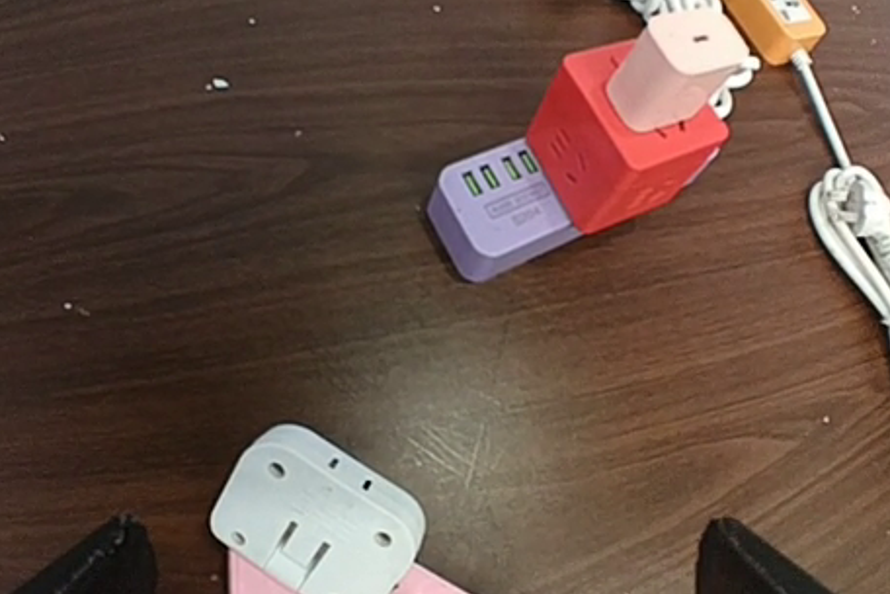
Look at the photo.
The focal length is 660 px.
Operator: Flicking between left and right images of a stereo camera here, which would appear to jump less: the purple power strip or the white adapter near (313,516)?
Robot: the purple power strip
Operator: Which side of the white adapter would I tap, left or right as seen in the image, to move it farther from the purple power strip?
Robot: right
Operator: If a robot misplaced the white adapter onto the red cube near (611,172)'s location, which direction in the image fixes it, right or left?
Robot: left
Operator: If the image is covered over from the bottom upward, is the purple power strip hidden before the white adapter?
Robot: no
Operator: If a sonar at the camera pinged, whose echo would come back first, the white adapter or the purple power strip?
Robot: the white adapter
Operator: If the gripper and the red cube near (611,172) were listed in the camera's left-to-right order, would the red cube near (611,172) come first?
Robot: no
